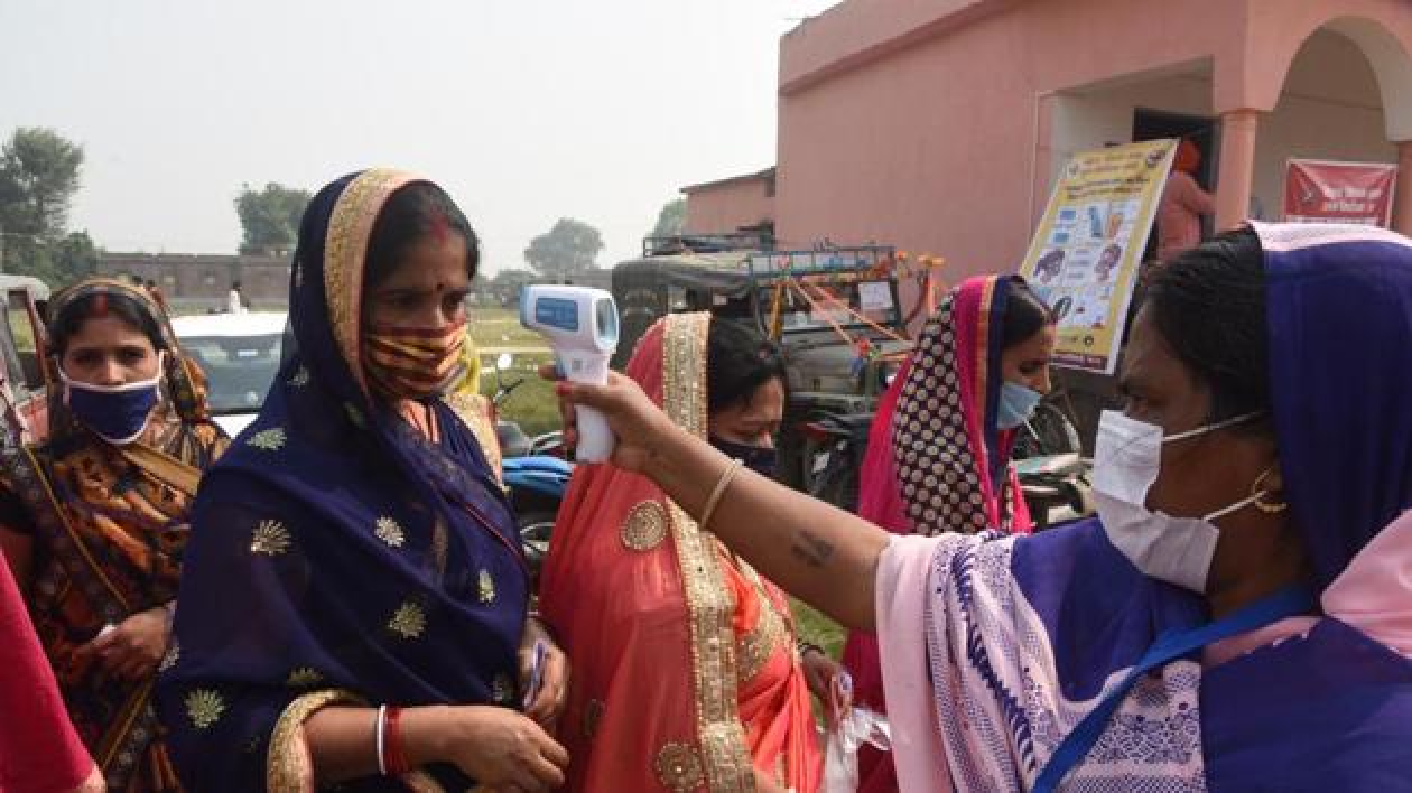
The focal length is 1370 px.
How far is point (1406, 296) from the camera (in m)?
0.988
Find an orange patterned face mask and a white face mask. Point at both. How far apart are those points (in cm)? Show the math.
Orange patterned face mask: pixel (413, 359), depth ≈ 139.4 cm
White face mask: pixel (1130, 498), depth ≈ 113.0 cm
Gap in the image plane ≈ 65.9 cm
Depth gap = 139.4 - 113.0 = 26.4 cm
Straight-line distance = √(gap in the image plane² + depth gap²) = √(65.9² + 26.4²) = 71.0 cm
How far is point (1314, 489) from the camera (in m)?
1.021
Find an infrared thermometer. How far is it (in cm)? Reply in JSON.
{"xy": [577, 348], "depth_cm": 128.2}
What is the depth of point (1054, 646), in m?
1.136
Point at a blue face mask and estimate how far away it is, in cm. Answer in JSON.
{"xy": [113, 406], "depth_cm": 172.1}
